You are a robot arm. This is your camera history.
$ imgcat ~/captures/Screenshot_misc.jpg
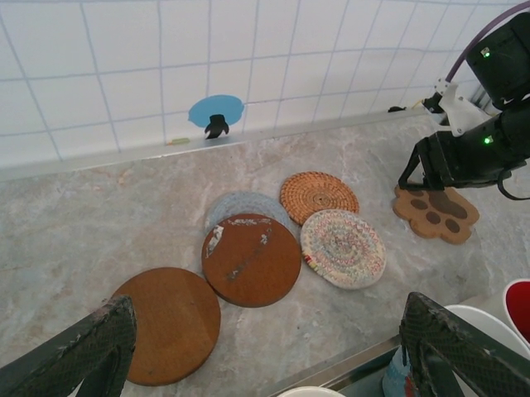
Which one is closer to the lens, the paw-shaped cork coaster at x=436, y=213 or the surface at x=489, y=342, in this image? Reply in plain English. For the paw-shaped cork coaster at x=436, y=213 versus the surface at x=489, y=342, closer to the camera is the surface at x=489, y=342.
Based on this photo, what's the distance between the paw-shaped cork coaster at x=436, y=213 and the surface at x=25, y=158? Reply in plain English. From the paw-shaped cork coaster at x=436, y=213 to the surface at x=25, y=158 it is 57.3 cm.
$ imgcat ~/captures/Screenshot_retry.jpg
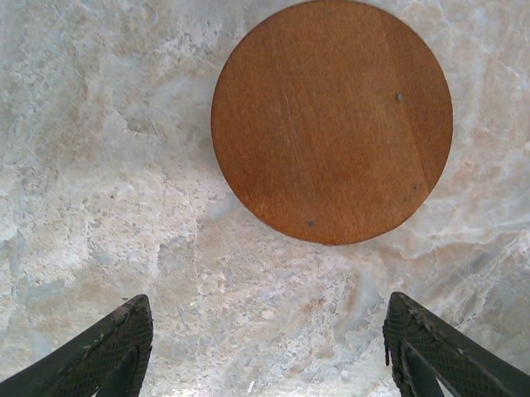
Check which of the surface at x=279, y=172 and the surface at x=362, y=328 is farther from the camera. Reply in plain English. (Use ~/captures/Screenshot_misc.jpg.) Given the surface at x=279, y=172 and the surface at x=362, y=328, the farther one from the lens is the surface at x=279, y=172.
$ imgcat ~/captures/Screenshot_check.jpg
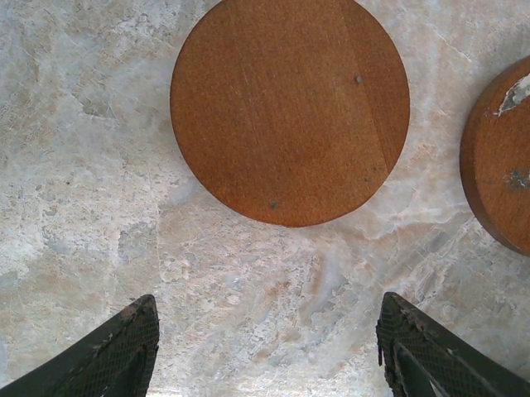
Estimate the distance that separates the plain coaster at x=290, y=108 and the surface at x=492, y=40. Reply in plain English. The distance of the plain coaster at x=290, y=108 from the surface at x=492, y=40 is about 11.4 cm.
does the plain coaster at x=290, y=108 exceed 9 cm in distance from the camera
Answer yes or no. Yes
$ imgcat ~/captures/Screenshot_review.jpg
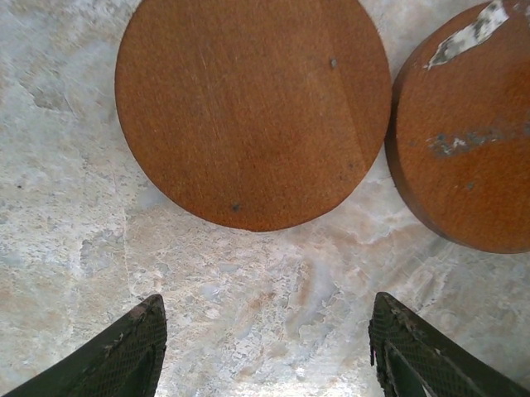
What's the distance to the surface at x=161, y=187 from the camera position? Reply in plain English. From where the picture was taken, the surface at x=161, y=187 is about 12.6 cm away.
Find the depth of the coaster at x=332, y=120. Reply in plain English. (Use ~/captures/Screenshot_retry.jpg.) The coaster at x=332, y=120 has a depth from the camera of 14.4 cm.
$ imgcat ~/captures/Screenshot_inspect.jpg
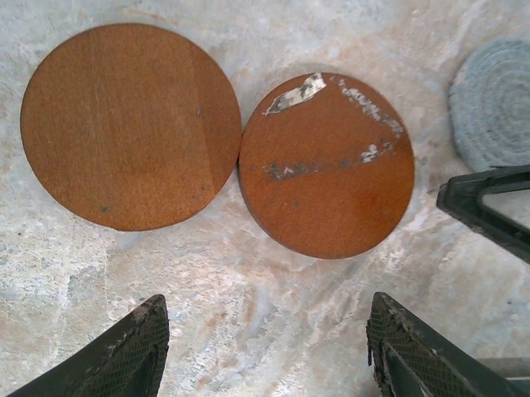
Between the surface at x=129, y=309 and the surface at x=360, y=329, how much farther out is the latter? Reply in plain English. From the viewpoint, the surface at x=360, y=329 is farther than the surface at x=129, y=309 by approximately 2.6 cm.
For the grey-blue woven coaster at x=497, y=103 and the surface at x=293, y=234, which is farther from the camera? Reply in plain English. Ranking the grey-blue woven coaster at x=497, y=103 and the surface at x=293, y=234 by depth, the farther comes out as the grey-blue woven coaster at x=497, y=103.
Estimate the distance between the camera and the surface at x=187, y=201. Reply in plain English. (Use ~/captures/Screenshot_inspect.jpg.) The depth of the surface at x=187, y=201 is 17.0 cm.
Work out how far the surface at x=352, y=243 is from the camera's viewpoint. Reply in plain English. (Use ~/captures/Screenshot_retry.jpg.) The picture puts the surface at x=352, y=243 at a depth of 14.7 cm.
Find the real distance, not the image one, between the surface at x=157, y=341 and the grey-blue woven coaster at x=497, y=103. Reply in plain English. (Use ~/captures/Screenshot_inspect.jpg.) The direct distance between the surface at x=157, y=341 and the grey-blue woven coaster at x=497, y=103 works out to 25.7 cm.
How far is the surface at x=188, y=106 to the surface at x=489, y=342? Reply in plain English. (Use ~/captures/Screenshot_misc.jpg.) Measured in 3D, the distance from the surface at x=188, y=106 to the surface at x=489, y=342 is 48.2 cm.
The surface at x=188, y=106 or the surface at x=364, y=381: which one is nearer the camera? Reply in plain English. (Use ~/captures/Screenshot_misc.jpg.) Comparing the surface at x=188, y=106 with the surface at x=364, y=381, the nearer to the camera is the surface at x=364, y=381.
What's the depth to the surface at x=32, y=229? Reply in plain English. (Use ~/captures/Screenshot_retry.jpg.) The surface at x=32, y=229 lies at roughly 15.6 cm from the camera.
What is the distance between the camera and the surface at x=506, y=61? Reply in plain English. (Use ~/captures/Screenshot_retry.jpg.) The surface at x=506, y=61 appears at a camera distance of 15.6 cm.
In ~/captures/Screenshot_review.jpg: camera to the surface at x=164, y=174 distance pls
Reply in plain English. In camera coordinates, the surface at x=164, y=174 has a depth of 12.5 cm.
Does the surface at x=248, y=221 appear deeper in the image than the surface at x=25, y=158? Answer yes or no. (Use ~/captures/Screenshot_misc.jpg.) No
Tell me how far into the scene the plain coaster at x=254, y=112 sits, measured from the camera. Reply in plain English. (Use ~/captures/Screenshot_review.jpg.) Measured from the camera, the plain coaster at x=254, y=112 is 12.7 cm away.
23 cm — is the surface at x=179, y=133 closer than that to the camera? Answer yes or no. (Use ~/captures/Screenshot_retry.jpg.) Yes
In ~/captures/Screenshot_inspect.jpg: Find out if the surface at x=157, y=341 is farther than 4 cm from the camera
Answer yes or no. Yes
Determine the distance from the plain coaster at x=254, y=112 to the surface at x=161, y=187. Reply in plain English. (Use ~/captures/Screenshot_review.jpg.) The distance separating the plain coaster at x=254, y=112 and the surface at x=161, y=187 is roughly 4.6 cm.
